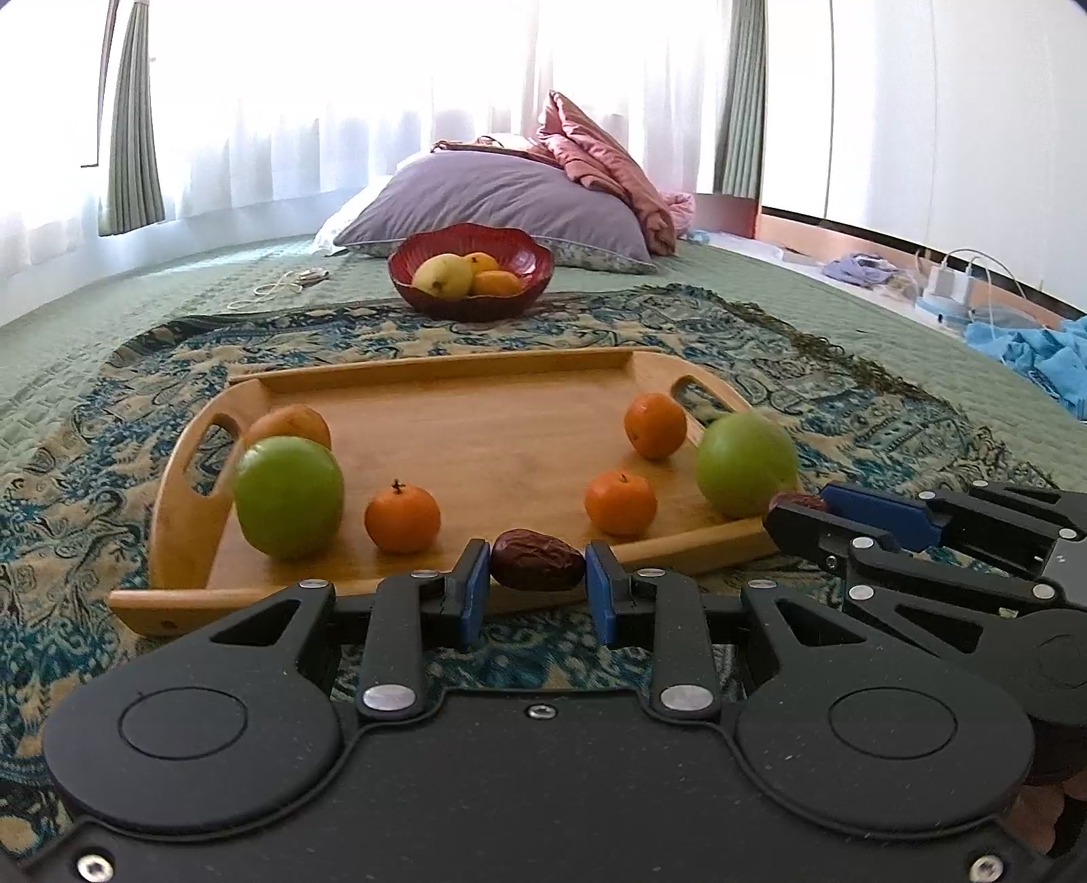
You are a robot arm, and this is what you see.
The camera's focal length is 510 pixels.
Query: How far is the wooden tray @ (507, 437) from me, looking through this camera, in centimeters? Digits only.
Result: 33
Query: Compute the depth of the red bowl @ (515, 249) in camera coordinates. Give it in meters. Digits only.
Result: 0.68
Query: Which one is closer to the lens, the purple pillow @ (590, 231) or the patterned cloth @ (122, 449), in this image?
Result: patterned cloth
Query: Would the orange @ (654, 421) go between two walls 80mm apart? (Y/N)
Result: Y
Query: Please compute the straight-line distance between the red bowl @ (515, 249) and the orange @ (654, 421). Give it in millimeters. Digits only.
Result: 469
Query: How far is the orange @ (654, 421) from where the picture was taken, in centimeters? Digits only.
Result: 30
